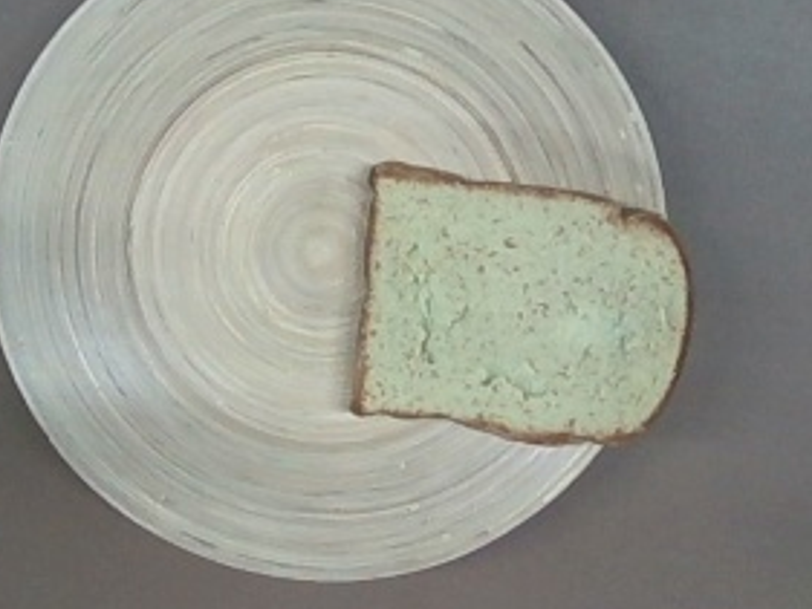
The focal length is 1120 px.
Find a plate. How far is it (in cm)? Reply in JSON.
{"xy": [180, 269], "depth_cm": 52.7}
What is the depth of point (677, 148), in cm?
51.7
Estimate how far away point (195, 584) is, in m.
0.573
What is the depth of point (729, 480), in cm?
54.4
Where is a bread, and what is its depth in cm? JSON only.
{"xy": [521, 307], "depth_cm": 48.4}
